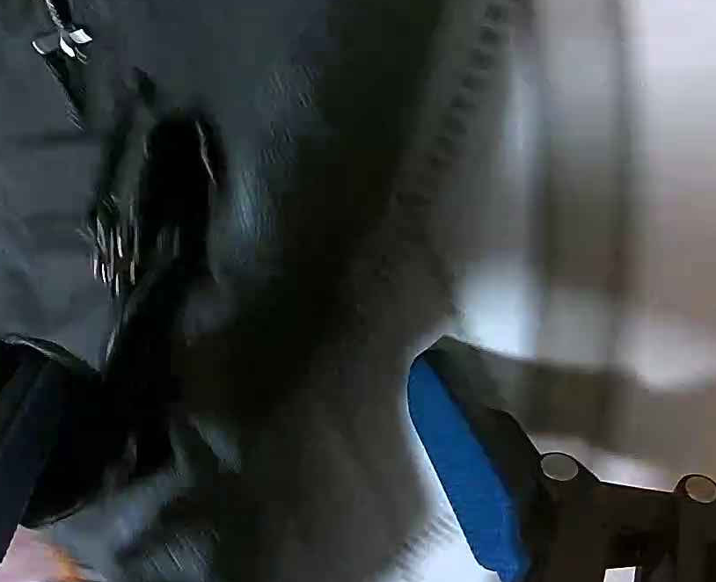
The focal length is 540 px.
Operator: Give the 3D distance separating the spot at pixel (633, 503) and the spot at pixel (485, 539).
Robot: It's about 2.4 centimeters.
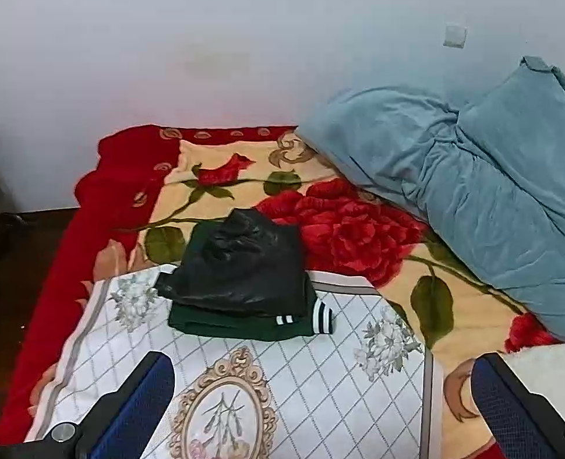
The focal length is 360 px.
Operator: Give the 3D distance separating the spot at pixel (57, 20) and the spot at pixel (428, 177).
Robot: It's about 131.1 centimeters.
